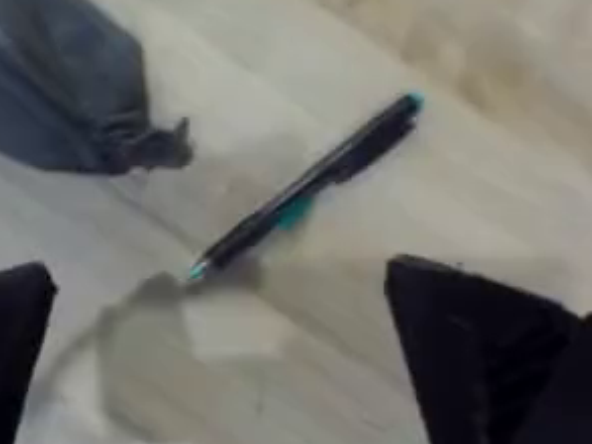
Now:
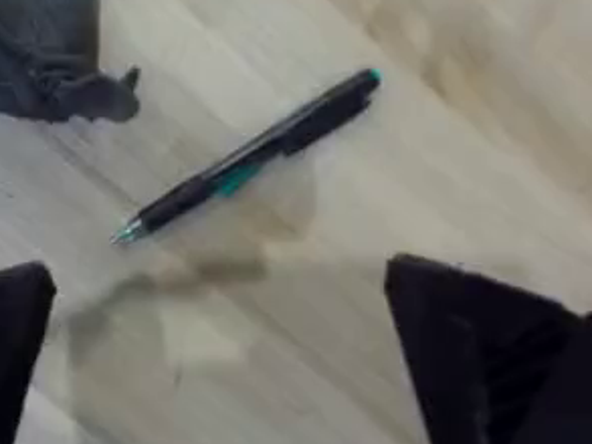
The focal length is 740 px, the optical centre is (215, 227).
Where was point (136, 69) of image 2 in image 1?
[186, 118]
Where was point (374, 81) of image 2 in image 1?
[416, 105]
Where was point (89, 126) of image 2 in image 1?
[148, 176]
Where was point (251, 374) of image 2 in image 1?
[328, 399]
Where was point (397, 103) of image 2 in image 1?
[440, 124]
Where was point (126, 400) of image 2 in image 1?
[209, 436]
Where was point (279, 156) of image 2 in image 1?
[331, 185]
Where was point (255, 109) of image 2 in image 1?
[304, 144]
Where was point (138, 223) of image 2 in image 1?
[206, 262]
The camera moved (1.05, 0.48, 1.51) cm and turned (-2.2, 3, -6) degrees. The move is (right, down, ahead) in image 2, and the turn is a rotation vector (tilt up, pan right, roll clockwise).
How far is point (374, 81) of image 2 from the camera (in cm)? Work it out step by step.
Match in image 1: (416, 105)
Lens distortion: small
With the camera's turn undone = (416, 105) rotated by (2.2, -3, 6) degrees = (389, 97)
Shift in y = 97 - 81 = 16 px
Pixels from centre = 97 - 227 = -130 px
Depth = (focal length * move down - pixels from centre * move ahead) / shift = (740 * 0.48 - (-130) * 1.51) / 16 = (355.2 - (-196.3)) / 16 = 551.5 / 16 = 34.5 cm
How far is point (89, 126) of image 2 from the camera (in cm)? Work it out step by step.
Match in image 1: (148, 176)
Lens distortion: small
With the camera's turn undone = (148, 176) rotated by (2.2, -3, 6) degrees = (116, 138)
Shift in x = 116 - 89 = 27 px
Pixels from centre = 116 - 215 = -99 px
Depth = (focal length * move right - pixels from centre * move ahead) / shift = (740 * 1.05 - (-99) * 1.51) / 27 = (777 - (-149.49)) / 27 = 926.49 / 27 = 34.3 cm
